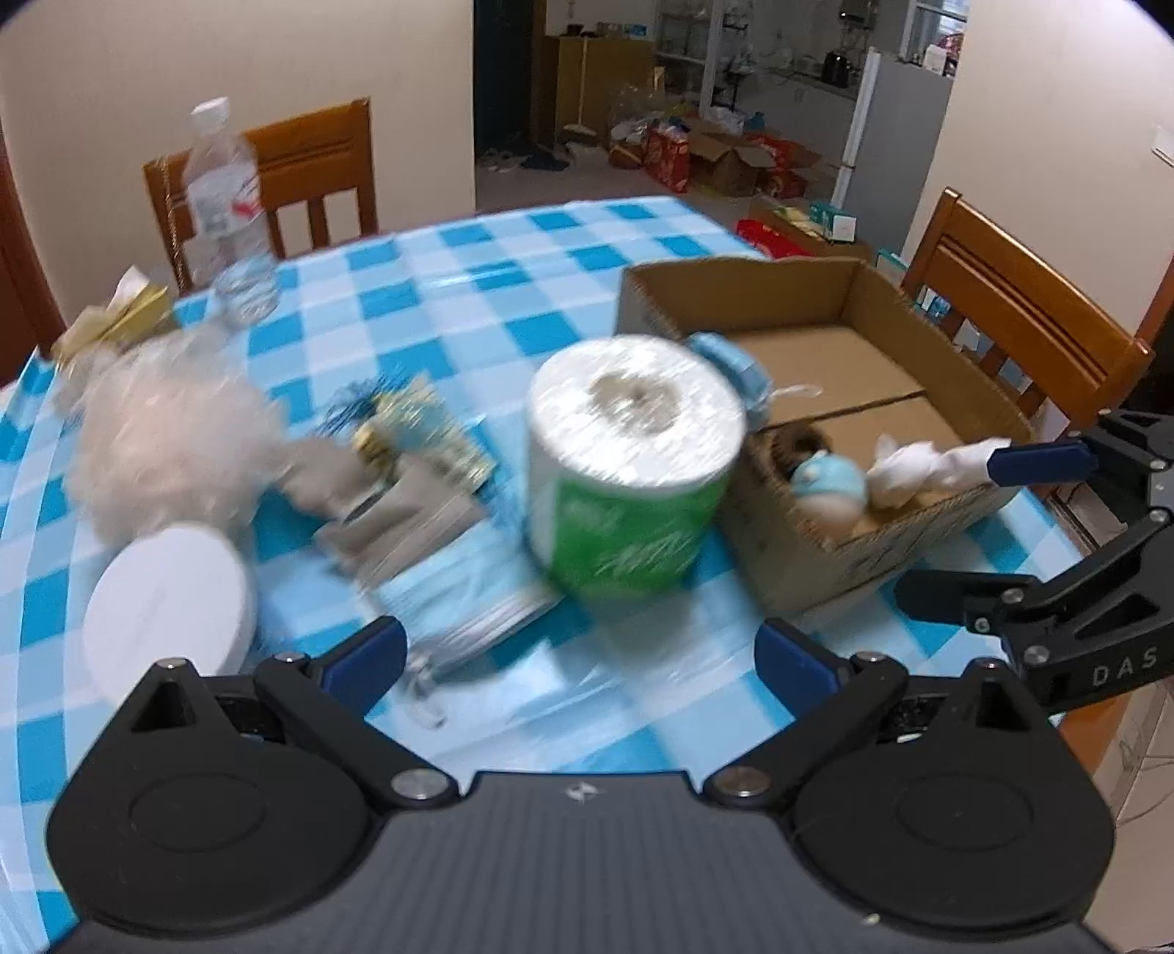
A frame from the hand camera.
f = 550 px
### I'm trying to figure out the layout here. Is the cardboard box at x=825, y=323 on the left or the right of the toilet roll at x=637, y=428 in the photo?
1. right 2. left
1

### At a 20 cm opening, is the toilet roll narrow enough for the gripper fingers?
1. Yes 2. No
1

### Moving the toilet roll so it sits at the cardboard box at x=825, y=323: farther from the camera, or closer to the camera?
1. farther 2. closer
1

